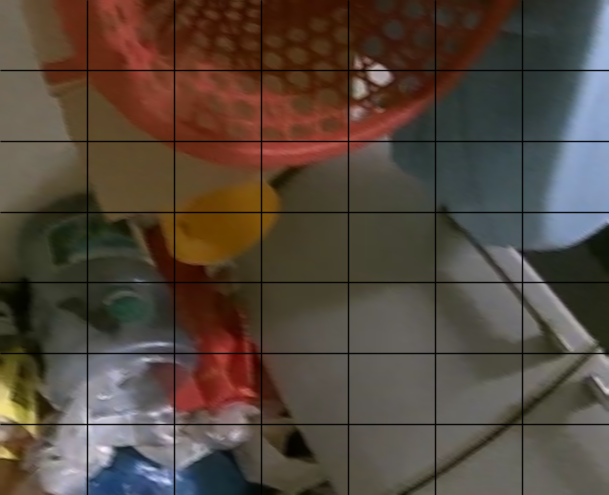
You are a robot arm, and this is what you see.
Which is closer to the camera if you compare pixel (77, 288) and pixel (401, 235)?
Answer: pixel (77, 288)
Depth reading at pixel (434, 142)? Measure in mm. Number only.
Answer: 360
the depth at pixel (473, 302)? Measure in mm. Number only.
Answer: 892
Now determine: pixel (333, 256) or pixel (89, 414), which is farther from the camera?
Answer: pixel (333, 256)
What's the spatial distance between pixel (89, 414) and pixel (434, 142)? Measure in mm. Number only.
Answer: 775
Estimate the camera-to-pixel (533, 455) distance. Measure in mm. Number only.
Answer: 772
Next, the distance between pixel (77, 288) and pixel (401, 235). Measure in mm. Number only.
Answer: 587
